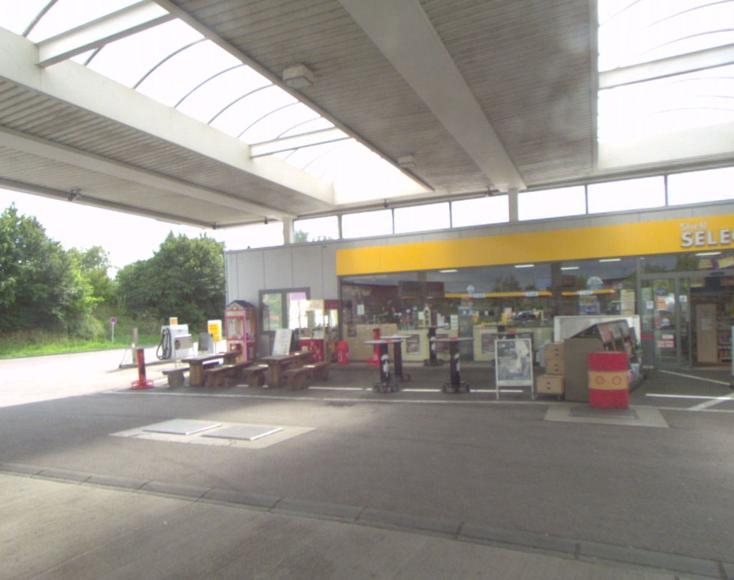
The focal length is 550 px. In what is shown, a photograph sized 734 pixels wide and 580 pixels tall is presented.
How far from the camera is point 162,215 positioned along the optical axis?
1701 cm

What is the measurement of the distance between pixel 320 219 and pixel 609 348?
1052 cm

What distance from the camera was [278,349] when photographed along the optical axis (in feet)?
56.6

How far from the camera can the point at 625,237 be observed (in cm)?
1451

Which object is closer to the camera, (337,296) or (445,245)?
(445,245)

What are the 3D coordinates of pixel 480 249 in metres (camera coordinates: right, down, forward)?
(3.03, -1.10, 15.81)

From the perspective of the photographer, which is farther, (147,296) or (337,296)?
(147,296)

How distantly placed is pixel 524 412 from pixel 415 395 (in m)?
2.89

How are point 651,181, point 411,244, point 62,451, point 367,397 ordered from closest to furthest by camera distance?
point 62,451 → point 367,397 → point 651,181 → point 411,244

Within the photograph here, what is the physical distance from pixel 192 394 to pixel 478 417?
7.42 m

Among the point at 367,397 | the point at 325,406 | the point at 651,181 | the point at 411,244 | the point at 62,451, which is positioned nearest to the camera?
the point at 62,451

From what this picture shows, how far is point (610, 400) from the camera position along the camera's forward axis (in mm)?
8986

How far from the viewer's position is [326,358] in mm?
16429

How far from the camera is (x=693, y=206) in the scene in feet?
46.0

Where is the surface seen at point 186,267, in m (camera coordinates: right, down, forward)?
(-13.91, -1.72, 40.51)

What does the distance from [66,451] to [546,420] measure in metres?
7.22

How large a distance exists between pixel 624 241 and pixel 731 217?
2.17m

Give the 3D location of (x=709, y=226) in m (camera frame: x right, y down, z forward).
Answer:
(7.87, -1.44, 13.90)

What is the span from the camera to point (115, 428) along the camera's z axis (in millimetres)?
8816

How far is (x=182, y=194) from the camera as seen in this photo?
44.7 feet

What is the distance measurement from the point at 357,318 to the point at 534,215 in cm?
684

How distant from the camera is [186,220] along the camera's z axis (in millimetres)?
17831

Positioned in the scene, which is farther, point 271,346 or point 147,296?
point 147,296
